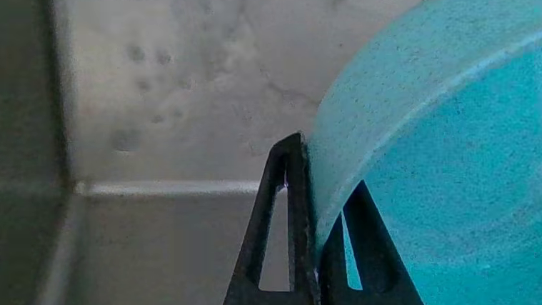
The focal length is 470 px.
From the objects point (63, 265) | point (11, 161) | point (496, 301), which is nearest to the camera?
point (496, 301)

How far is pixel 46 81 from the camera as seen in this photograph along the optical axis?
1.109ft

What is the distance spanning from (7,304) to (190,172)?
206 millimetres

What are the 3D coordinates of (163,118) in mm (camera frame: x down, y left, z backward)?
(-29, 92, -396)

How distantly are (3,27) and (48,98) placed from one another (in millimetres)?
104

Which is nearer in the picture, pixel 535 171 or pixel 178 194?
pixel 535 171

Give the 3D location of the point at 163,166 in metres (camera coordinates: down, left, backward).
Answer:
(0.013, 0.098, -0.418)

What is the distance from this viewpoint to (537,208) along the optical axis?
0.19 meters

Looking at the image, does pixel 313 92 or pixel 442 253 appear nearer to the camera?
pixel 442 253

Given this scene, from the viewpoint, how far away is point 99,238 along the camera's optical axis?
14.71 inches

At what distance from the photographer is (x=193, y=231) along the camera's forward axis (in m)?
0.40

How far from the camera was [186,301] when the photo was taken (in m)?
0.33

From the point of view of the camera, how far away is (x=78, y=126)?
37.7 cm

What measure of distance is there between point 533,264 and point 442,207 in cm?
4.2

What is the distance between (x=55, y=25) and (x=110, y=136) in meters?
0.10

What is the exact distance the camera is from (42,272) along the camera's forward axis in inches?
12.41

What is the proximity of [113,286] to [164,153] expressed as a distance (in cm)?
12.6

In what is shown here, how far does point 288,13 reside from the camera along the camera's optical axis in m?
0.38

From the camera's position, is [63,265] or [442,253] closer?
[442,253]

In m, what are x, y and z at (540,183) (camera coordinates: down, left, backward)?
(0.013, -0.107, -0.184)

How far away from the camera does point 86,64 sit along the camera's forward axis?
35.7cm

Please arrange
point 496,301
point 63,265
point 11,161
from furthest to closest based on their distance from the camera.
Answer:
1. point 63,265
2. point 11,161
3. point 496,301

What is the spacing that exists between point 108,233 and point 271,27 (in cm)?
21.6
